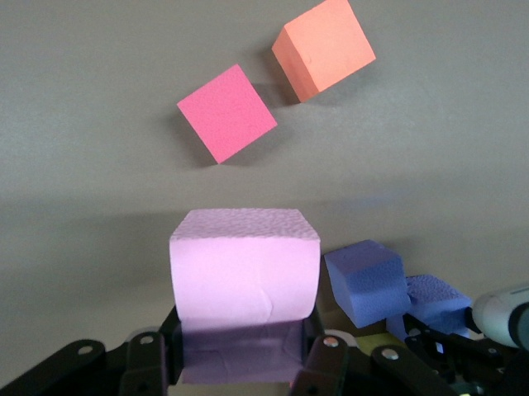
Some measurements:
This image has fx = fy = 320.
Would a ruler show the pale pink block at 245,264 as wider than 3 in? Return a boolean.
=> False
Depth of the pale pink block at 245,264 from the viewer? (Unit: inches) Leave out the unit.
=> 5.0
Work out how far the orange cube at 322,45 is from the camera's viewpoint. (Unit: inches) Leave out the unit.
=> 10.5
